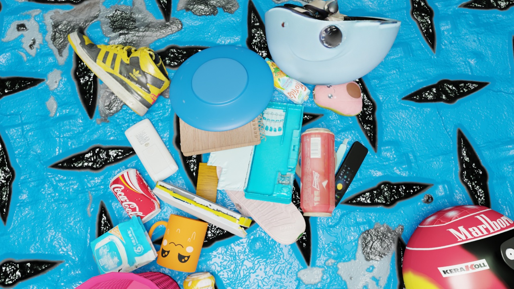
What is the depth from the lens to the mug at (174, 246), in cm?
73.1
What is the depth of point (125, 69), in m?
0.749
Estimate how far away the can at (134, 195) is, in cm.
74.9
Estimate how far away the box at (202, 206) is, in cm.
72.0
